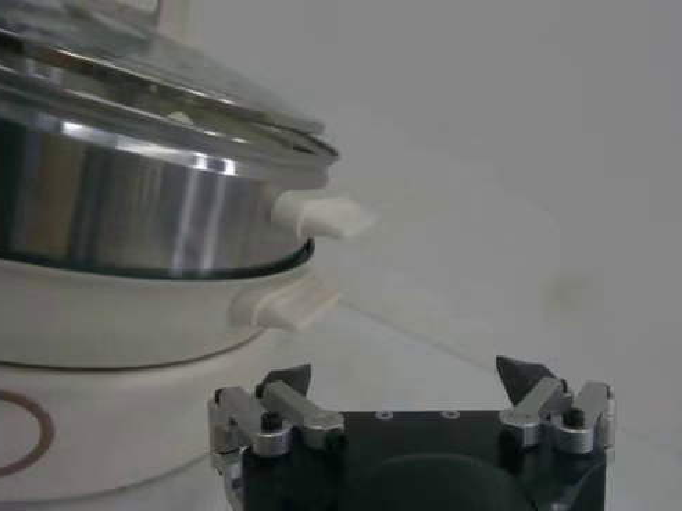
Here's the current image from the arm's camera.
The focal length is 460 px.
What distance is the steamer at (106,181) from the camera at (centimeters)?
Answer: 21.3 cm
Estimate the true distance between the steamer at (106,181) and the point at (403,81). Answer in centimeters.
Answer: 46.3 cm
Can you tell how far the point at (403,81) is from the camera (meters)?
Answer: 0.591 m
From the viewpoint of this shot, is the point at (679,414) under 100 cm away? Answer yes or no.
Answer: Yes
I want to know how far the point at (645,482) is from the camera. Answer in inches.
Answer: 18.1 in
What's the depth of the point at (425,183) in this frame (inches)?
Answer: 23.4 in
